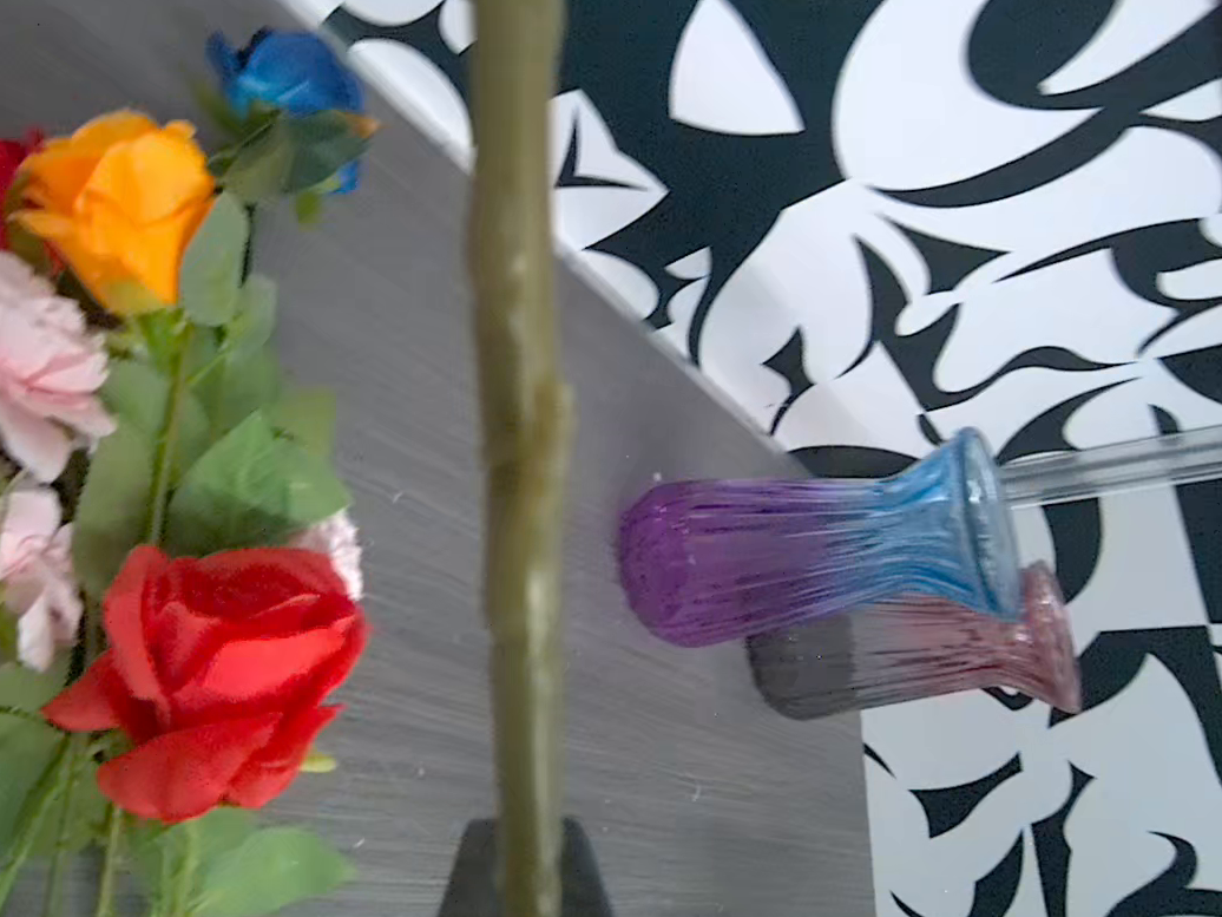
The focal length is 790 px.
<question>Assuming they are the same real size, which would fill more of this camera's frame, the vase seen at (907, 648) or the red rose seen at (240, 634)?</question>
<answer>the red rose</answer>
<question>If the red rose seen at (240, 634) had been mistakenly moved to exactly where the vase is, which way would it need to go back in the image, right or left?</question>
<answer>left</answer>
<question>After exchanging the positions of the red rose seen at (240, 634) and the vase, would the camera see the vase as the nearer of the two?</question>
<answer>yes</answer>
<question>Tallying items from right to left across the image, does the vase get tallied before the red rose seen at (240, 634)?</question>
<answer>yes</answer>
